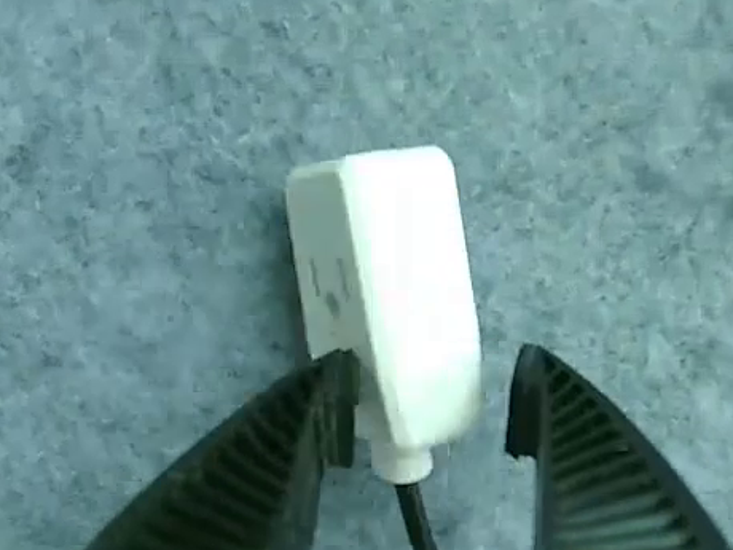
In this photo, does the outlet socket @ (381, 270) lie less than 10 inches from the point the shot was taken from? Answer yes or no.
Yes.

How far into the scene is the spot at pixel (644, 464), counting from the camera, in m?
0.095 meters.

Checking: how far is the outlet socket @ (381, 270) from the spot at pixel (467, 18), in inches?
2.2 inches.

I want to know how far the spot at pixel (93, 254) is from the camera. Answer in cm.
13.9 centimeters.

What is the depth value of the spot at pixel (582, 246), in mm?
137 millimeters.

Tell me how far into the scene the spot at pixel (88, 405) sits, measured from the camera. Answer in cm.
14.2 centimeters.

